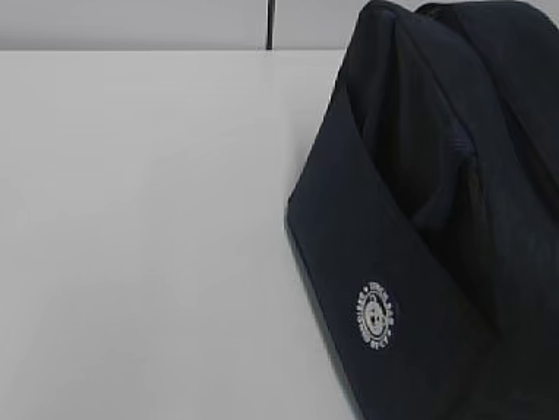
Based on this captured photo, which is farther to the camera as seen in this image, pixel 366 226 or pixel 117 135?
pixel 117 135

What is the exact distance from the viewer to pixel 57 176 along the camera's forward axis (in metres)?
0.516

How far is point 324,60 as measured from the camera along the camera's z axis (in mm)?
630

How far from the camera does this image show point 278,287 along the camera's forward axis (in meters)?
0.464

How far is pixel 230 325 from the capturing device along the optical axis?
0.442m

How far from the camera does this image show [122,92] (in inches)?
22.98

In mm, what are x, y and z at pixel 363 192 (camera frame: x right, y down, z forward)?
(46, -10, 399)

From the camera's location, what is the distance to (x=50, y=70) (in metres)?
0.598

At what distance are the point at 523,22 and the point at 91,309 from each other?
0.302 m

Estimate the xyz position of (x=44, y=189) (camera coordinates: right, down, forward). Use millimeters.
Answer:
(-167, -15, 506)

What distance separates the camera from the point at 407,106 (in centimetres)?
36.6

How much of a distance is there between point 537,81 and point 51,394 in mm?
309

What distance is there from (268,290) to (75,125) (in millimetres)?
213

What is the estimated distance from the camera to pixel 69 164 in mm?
524

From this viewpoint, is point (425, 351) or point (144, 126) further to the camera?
point (144, 126)

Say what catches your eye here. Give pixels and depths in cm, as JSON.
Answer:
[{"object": "dark navy lunch bag", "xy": [479, 259], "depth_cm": 31.6}]

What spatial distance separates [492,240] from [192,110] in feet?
1.061
